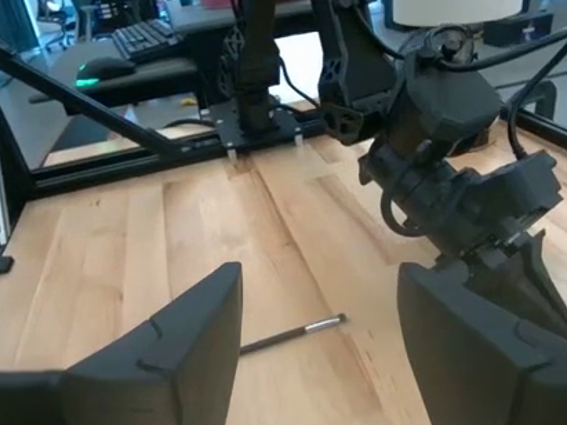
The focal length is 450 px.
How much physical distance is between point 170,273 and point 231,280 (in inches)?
15.59

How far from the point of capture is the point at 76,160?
0.71 meters

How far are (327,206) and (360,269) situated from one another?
0.403 feet

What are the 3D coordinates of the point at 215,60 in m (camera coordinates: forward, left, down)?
(0.993, 0.151, -0.340)

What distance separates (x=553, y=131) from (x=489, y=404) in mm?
650

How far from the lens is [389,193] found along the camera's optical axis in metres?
0.36

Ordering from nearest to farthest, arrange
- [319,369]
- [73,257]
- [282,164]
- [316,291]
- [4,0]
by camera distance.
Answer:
[319,369] < [316,291] < [73,257] < [282,164] < [4,0]

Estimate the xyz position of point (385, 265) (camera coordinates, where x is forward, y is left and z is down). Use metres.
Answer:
(0.439, -0.100, 0.052)

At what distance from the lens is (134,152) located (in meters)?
0.71

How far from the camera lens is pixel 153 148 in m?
0.67

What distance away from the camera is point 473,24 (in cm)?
53.0

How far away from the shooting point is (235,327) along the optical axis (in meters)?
0.09

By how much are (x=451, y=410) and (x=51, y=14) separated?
5.48m

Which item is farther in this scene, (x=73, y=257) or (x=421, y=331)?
(x=73, y=257)

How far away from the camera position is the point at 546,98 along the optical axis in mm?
693

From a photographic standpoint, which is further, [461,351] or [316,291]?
[316,291]

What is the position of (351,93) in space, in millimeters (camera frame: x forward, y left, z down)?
(370, -56, -99)

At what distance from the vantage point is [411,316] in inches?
3.84

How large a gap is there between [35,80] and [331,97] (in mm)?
427

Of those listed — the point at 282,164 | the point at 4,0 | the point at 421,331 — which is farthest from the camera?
the point at 4,0

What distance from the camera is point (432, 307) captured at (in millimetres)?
88

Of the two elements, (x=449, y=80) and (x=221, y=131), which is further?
(x=221, y=131)

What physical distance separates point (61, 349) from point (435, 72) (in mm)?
386
